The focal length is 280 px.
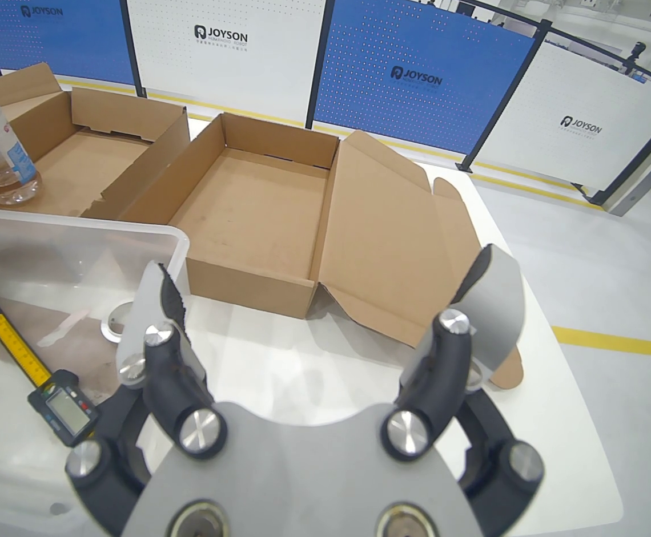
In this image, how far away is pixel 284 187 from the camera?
443 millimetres

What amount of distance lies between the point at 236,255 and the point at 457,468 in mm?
314

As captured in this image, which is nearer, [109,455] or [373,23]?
[109,455]

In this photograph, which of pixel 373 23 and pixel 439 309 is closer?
pixel 439 309

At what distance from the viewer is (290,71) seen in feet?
6.417

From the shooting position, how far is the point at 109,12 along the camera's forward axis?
1.642 m

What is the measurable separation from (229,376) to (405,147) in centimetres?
253.8

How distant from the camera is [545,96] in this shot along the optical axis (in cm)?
193.1

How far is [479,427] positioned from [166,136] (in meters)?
0.475

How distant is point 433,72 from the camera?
1906 millimetres

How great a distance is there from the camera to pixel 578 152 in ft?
7.293

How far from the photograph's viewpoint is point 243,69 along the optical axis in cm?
195.7

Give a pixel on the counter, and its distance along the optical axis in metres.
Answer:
[298,370], 0.276 metres

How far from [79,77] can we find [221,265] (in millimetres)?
3165

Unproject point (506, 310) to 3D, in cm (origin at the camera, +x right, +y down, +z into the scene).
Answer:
(5.3, 1.2, 8.2)

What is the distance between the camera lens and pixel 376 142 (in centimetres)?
49.1

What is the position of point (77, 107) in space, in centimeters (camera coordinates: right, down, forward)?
(-42.8, -27.6, 40.2)

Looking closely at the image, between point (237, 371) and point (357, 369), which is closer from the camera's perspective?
point (237, 371)
